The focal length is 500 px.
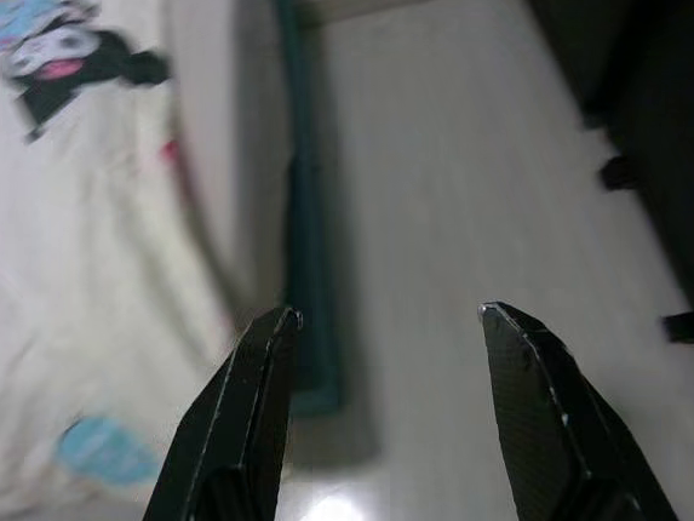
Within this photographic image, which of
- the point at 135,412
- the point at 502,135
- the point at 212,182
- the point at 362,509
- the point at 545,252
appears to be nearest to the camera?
the point at 135,412

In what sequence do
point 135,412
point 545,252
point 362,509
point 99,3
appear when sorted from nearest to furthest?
point 135,412, point 99,3, point 362,509, point 545,252

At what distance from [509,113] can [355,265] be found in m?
0.416

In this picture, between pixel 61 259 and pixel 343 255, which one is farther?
pixel 343 255

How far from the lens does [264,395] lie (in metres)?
0.078

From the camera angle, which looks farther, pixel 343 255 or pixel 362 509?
pixel 343 255

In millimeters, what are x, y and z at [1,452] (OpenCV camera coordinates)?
(-267, 149, 388)

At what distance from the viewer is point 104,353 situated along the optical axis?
0.381m

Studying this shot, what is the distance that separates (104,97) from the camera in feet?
1.644

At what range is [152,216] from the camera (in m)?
0.433

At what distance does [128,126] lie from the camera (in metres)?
0.485

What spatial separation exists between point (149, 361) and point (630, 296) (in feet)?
2.342

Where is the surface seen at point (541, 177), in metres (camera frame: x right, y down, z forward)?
(0.341, -0.145, 0.864)

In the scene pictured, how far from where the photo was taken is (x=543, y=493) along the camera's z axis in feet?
0.251

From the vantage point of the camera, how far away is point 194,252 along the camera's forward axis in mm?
418

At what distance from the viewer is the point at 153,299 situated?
39.8 cm

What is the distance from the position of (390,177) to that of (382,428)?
44.0 centimetres

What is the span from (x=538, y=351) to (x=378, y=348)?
27.83 inches

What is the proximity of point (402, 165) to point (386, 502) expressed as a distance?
1.845 ft

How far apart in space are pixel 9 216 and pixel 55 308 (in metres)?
0.107

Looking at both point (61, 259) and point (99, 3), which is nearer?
point (61, 259)

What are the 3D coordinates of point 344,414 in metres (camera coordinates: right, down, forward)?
(-0.003, 0.229, 0.734)

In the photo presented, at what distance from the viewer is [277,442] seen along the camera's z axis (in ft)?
0.282
